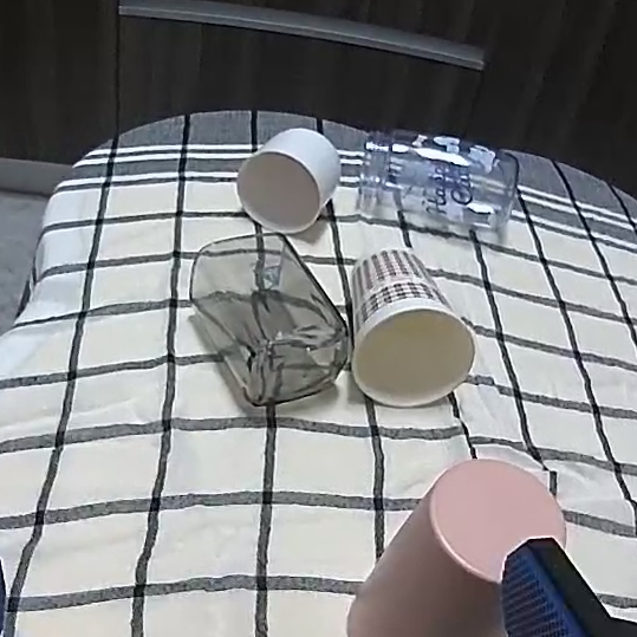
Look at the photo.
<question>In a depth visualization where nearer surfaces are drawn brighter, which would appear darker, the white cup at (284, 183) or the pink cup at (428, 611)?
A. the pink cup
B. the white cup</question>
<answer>B</answer>
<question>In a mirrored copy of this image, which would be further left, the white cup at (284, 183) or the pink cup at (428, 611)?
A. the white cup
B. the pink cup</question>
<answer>B</answer>
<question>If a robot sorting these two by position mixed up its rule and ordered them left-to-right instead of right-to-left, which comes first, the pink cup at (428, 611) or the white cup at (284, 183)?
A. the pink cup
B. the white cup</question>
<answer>B</answer>
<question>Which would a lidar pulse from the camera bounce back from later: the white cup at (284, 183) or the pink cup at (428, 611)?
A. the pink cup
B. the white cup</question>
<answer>B</answer>
